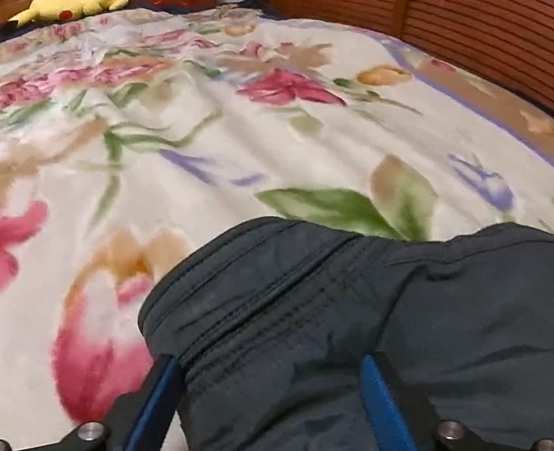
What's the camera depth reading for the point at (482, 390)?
12.3 centimetres
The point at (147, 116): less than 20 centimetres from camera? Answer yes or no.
no
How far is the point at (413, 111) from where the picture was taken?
41.8 centimetres
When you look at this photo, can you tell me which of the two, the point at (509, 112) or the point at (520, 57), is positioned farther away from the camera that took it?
the point at (520, 57)
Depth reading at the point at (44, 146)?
30.2 centimetres
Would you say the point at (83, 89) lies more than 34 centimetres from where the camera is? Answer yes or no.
yes
